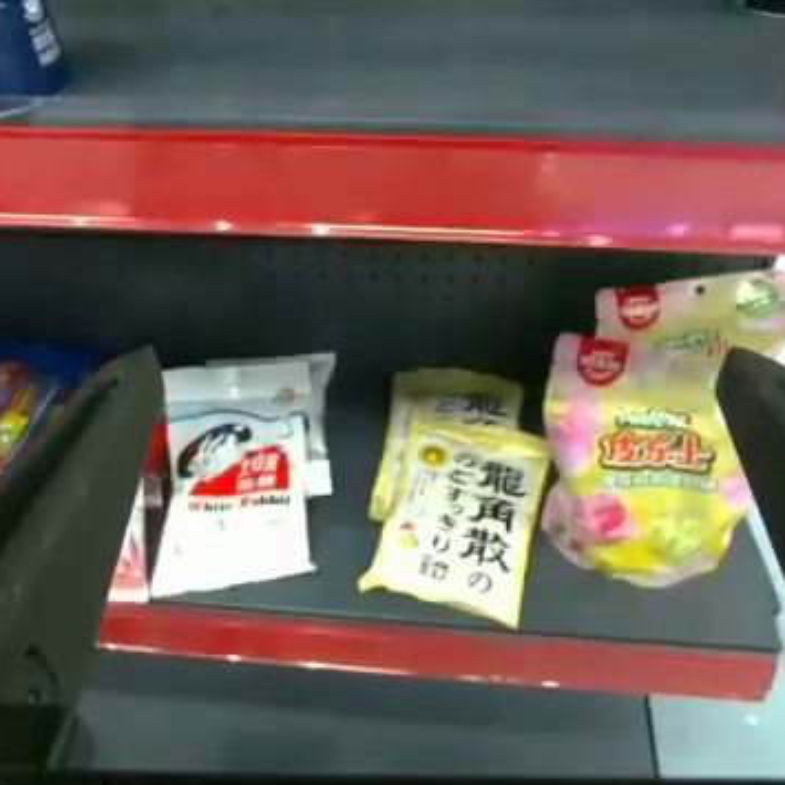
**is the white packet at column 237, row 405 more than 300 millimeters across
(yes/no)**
No.

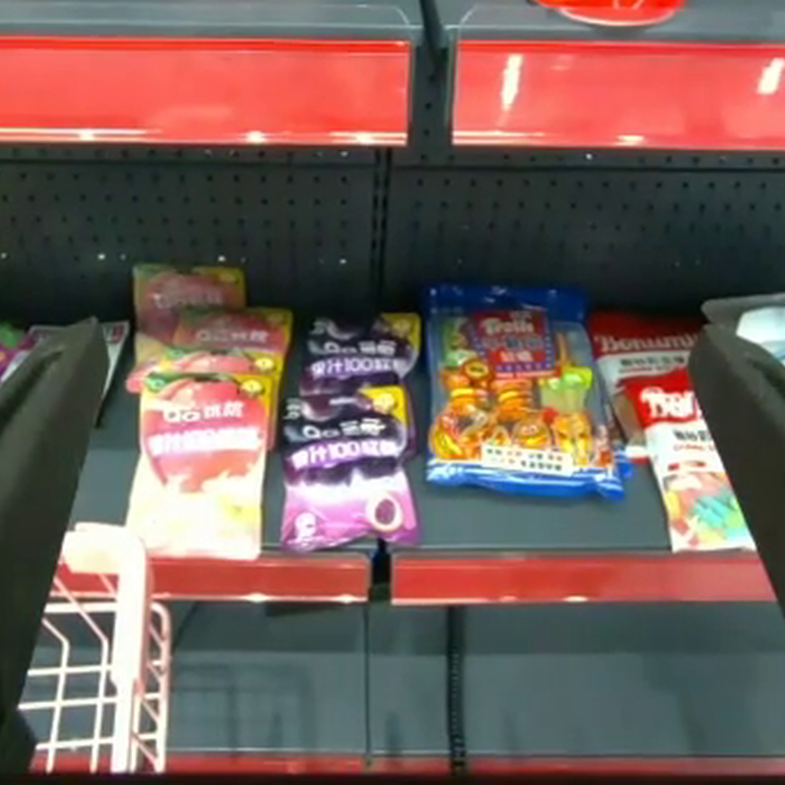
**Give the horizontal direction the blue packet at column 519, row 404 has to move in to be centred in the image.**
Left.

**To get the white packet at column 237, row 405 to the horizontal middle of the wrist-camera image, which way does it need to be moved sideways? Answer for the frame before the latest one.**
Right.

